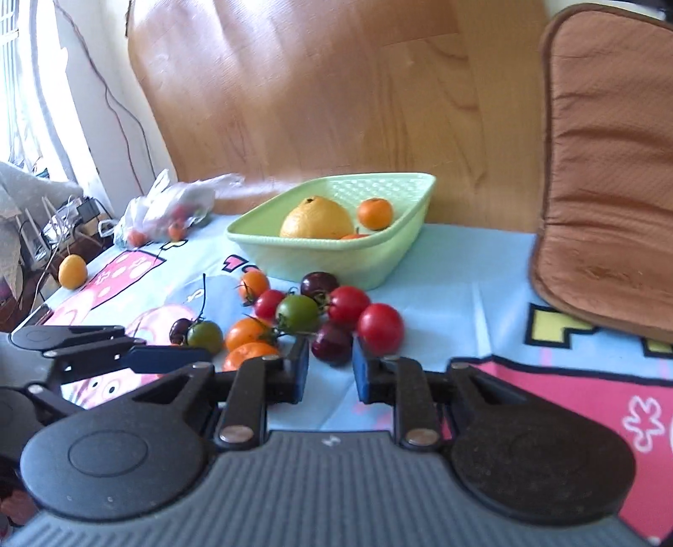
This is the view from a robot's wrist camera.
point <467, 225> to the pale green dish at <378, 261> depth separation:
0.090 m.
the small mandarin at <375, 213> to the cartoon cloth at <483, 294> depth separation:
0.110 m.
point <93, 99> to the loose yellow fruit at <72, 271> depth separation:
0.120 m.
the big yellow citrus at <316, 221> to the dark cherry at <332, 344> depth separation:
0.072 m.
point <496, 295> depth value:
0.192 m.
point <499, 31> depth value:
0.183 m.
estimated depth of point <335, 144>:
0.376 m.
